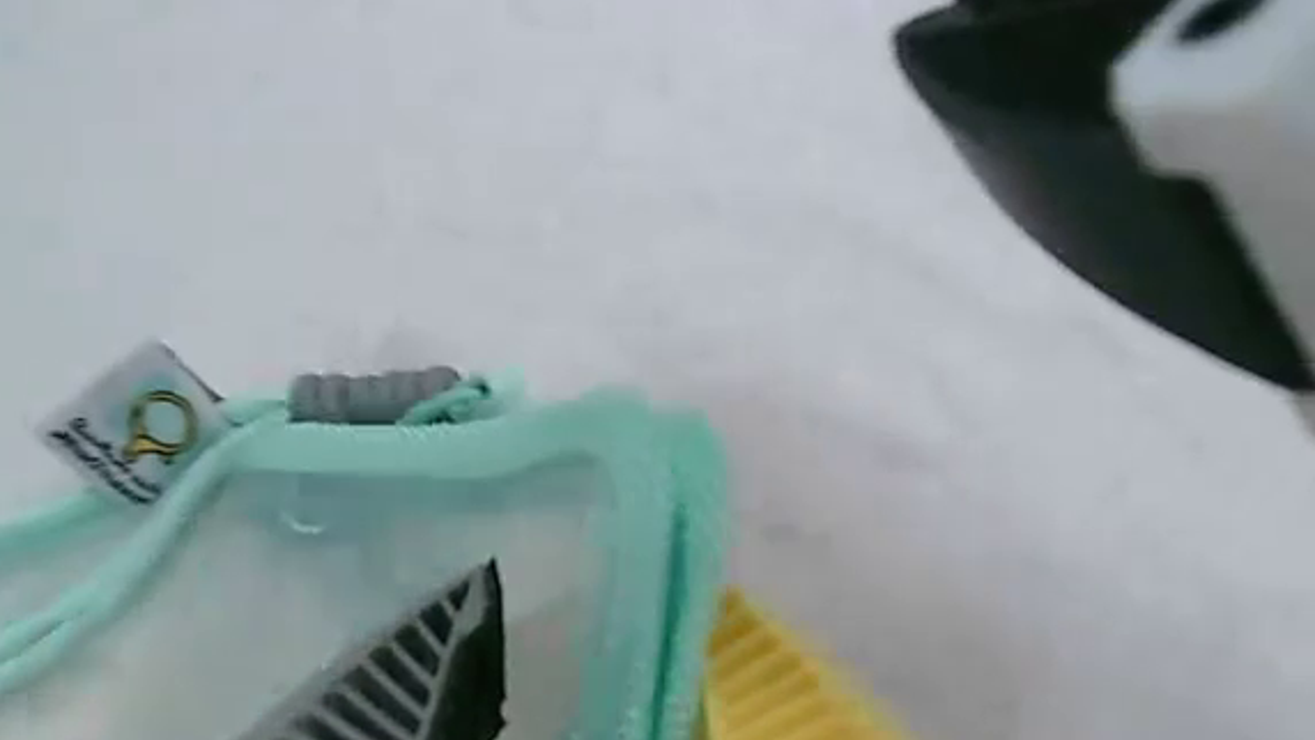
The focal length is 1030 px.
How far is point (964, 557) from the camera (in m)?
0.191
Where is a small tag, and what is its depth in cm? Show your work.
Pixel: (148, 414)
Opposite edges: (84, 476), (189, 373)
Span in the image = √((189 - 84)² + (476 - 373)²) = 147 px
True span ≈ 3.1 cm
Depth = focal length · true span / span in the image = 1030 · 3.1 / 147 = 21.7 cm
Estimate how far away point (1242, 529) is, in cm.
18.5
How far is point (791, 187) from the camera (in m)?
0.233
